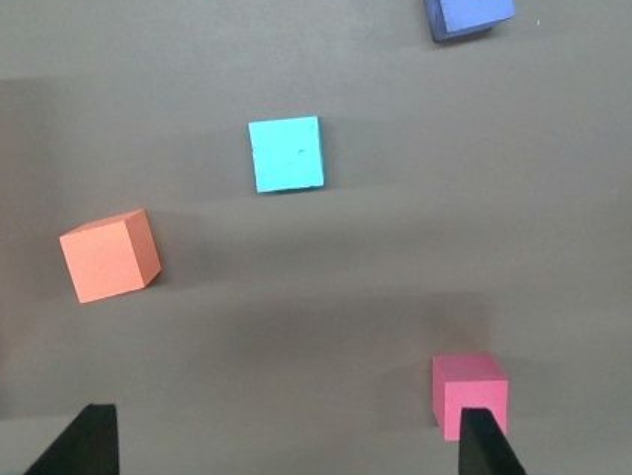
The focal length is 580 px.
> Swiping on a touchscreen showing this image from the free block at (468, 381) straight over to the orange block at (111, 258), would the swipe go right or left?
Left.
> If the arm on the image's left takes whichever of the two is further left, which does it take, the orange block at (111, 258) or the free block at (468, 381)?
The orange block.
> Were the photo printed and hung upside down on a wall, which of the free block at (468, 381) or the orange block at (111, 258) would be seen nearer the floor?
The orange block.
